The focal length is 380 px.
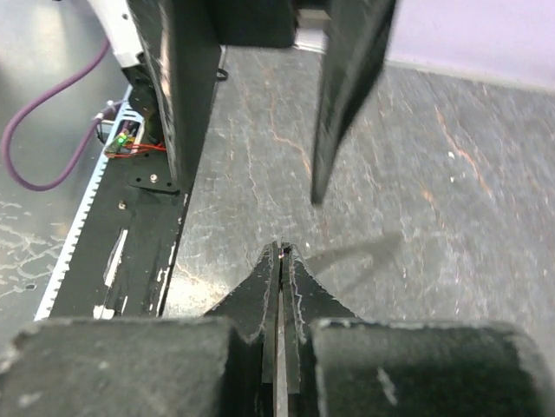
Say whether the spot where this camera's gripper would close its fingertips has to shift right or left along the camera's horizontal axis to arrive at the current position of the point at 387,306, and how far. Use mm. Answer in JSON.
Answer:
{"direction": "right", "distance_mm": 134}

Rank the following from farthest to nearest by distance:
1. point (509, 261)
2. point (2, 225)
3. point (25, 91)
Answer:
point (25, 91)
point (509, 261)
point (2, 225)

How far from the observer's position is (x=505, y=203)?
21.75 inches

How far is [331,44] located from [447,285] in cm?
43.7

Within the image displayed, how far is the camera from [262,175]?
0.528 m

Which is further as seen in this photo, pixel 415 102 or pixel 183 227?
pixel 415 102

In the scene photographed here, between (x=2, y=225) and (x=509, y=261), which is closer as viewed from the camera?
(x=2, y=225)

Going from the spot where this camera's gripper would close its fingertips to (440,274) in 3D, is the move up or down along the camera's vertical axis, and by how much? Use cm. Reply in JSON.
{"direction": "down", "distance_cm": 6.9}

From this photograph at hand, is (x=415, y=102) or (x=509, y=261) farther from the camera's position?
(x=415, y=102)

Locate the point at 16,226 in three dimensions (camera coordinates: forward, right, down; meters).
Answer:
(0.452, -0.311, 0.021)

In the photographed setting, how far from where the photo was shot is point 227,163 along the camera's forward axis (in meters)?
0.530

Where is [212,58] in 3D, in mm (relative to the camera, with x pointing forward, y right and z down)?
(178, -31, -71)

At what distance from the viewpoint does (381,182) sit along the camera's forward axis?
545 mm

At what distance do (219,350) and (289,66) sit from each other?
0.655 m

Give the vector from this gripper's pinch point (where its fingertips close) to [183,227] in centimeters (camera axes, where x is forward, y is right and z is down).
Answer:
(33.0, -12.1, 0.6)

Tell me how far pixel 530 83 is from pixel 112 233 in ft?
2.509

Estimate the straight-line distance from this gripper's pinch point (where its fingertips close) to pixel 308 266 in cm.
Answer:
32.9

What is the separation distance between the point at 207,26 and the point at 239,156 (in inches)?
14.53

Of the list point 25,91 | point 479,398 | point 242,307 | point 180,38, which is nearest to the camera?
point 479,398

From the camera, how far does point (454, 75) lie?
0.674 metres

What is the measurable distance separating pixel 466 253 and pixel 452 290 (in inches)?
2.48

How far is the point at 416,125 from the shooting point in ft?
1.986

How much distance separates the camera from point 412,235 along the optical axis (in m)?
0.509

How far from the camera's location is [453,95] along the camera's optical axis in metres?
0.649

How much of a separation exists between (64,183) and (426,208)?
0.491 m

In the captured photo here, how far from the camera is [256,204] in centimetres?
50.4

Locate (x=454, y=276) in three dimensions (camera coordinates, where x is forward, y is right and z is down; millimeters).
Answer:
(488, 234, 90)
